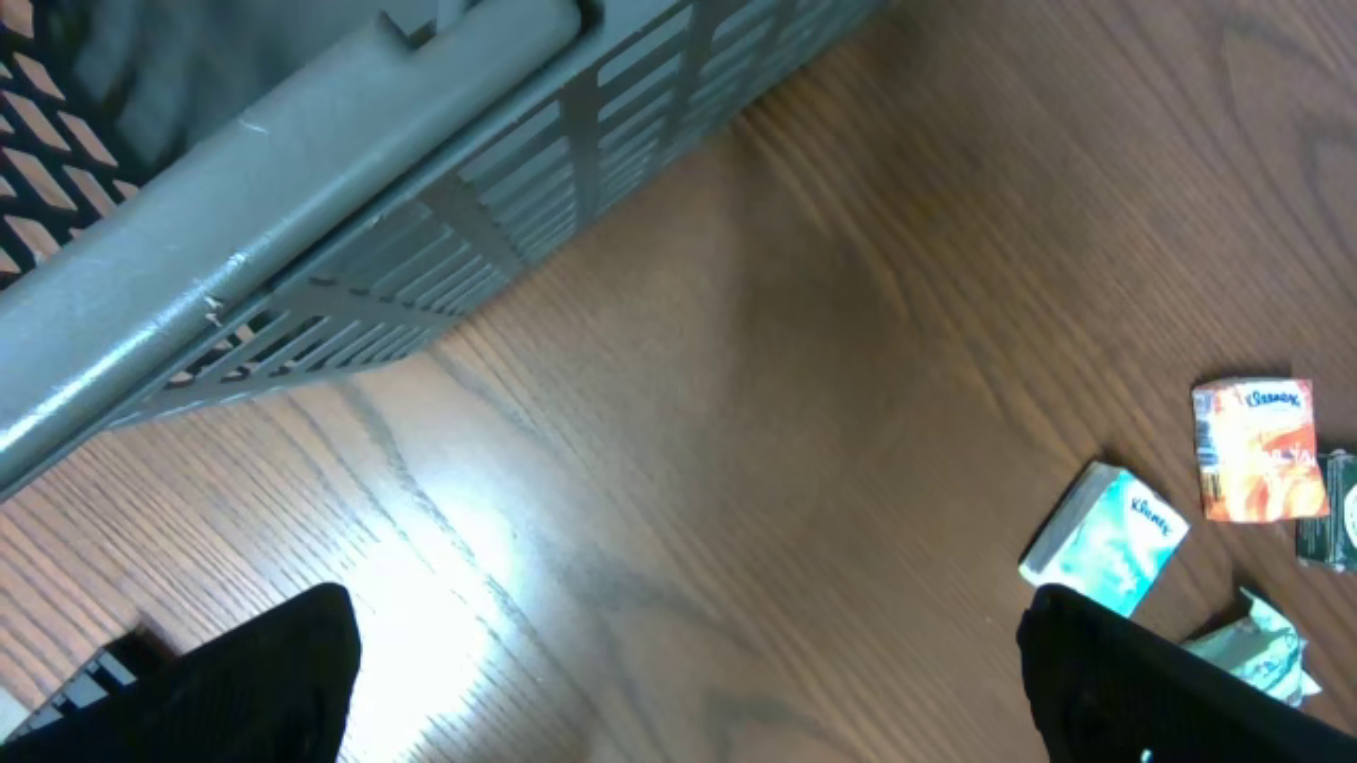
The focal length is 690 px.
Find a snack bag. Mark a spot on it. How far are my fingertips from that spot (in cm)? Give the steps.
Where the fingertips would meet: at (677, 626), depth ≈ 9.5 cm
Snack bag: at (1256, 412), depth ≈ 35.3 cm
Forward = object depth - fingertip depth = 35.3 - 9.5 = 25.8 cm
Right of the fingertips ≈ 29.8 cm
Down from the fingertips ≈ -1.9 cm
Total distance = √(forward² + right² + down²) = √(25.8² + 29.8² + (-1.9)²) = 39.5 cm
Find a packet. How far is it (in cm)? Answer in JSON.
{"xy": [1256, 647], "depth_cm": 35.6}
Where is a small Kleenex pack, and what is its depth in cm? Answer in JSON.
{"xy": [1114, 533], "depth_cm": 34.7}
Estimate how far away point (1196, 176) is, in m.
0.385
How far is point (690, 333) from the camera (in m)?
0.360
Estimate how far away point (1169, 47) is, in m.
0.385
